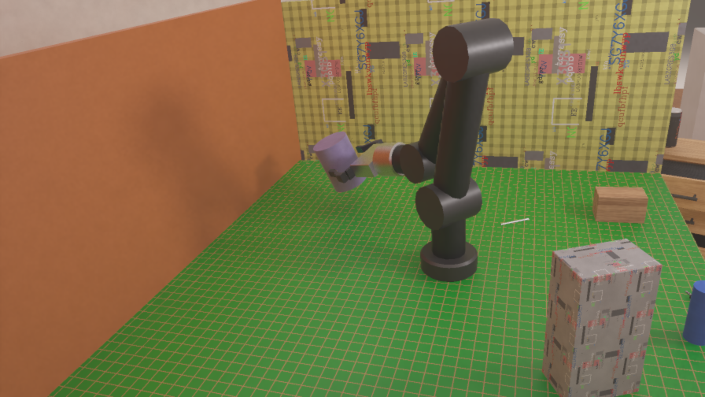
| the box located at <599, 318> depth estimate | 60.8 centimeters |
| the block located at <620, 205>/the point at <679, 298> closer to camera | the point at <679, 298> |
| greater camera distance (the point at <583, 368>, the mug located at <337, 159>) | the mug located at <337, 159> |
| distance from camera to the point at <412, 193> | 126.8 centimeters |
